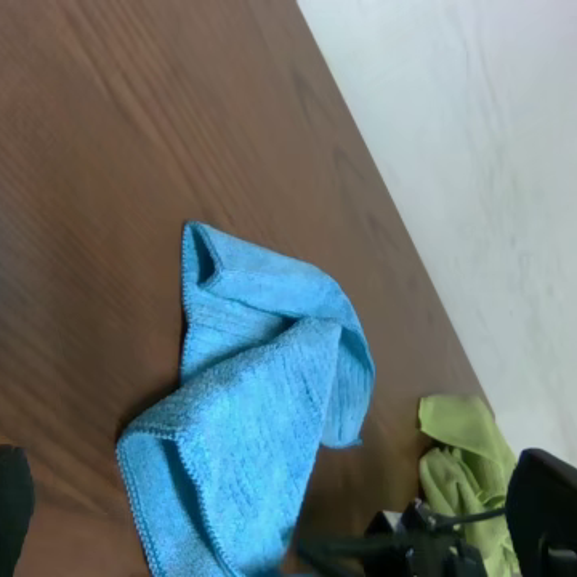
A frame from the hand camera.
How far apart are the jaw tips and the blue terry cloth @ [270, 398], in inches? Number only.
8.4

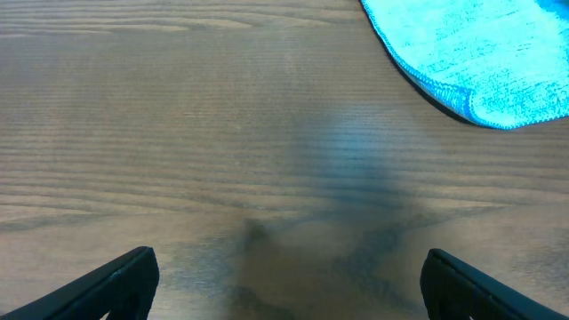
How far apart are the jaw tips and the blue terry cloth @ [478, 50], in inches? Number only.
9.4

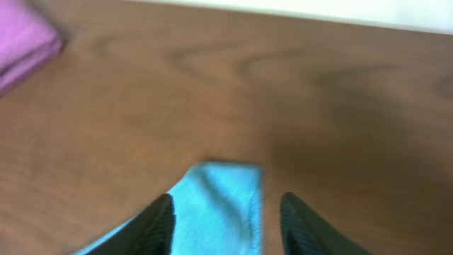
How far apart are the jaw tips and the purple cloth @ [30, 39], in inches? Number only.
13.7

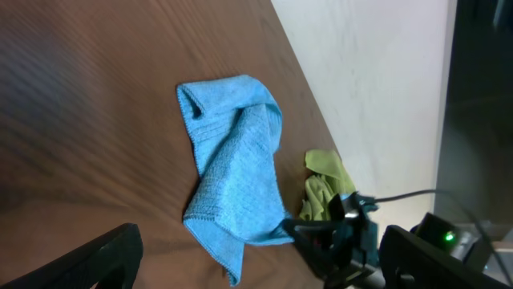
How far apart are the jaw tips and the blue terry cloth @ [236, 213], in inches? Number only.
7.8

